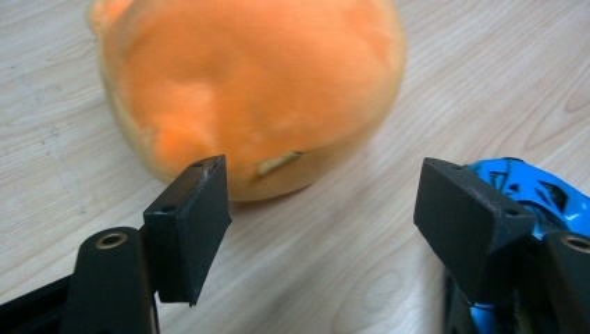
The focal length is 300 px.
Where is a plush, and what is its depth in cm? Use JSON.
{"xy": [251, 89], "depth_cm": 11.7}
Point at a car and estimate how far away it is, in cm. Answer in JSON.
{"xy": [529, 191], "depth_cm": 15.5}
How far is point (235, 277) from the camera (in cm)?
15.8
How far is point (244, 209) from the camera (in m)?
0.176
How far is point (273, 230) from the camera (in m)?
0.170
